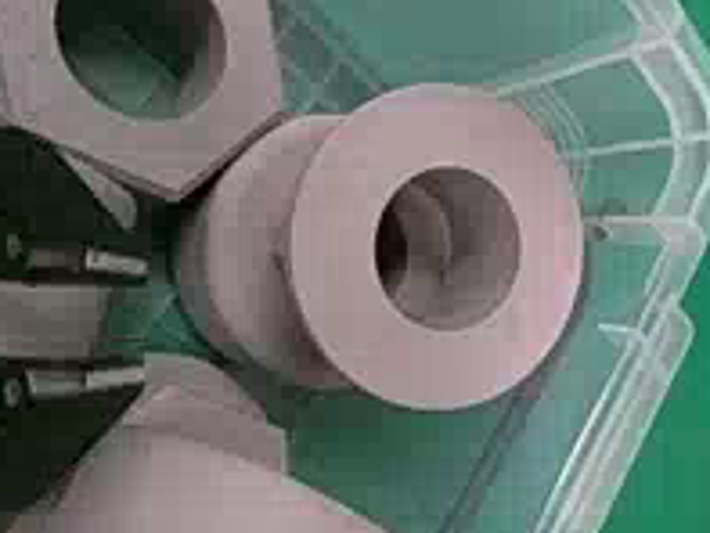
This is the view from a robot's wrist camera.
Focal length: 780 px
Looking at this photo, what's the depth of the surface at (218, 163)? Use a full sentence.
The estimated depth of the surface at (218, 163) from the camera is 10.4 inches.

Range to the surface at (37, 77)? Use a full sentence.
As far as I can tell, the surface at (37, 77) is 9.3 inches from the camera.

what depth is the surface at (574, 318) at
Use a full sentence.
The surface at (574, 318) sits 10.5 inches from the camera.

How far is the surface at (218, 163) away from the surface at (574, 318)? Use a full sentence.
A straight line from the surface at (218, 163) to the surface at (574, 318) would be 5.2 inches long.

How far away does the surface at (412, 153) sit from the point where this was shot? Use a full sentence.
From the lens, the surface at (412, 153) is about 9.1 inches away.

Is the surface at (621, 441) farther from the camera than the surface at (441, 48), or is it the other way around? Use a full sentence.
Between the surface at (621, 441) and the surface at (441, 48), the greater distance from the camera belongs to the surface at (441, 48).

What depth would a depth sensor at the camera report for the surface at (355, 117)? Use a full sentence.
The surface at (355, 117) has a depth from the camera of 8.9 inches.

What's the as-the-crow-flies distance from the surface at (441, 48) to the surface at (412, 153)? Use a full sentence.
In the real scene, the surface at (441, 48) and the surface at (412, 153) are separated by 3.7 inches, point to point.

